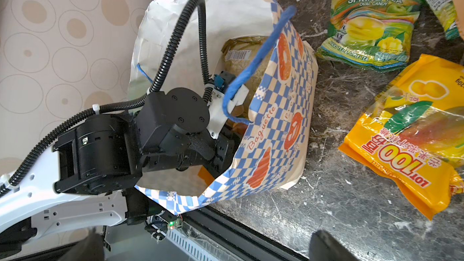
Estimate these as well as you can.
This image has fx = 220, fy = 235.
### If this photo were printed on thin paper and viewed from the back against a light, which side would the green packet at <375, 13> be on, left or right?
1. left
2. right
1

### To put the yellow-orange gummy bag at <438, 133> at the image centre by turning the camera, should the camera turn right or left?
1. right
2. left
1

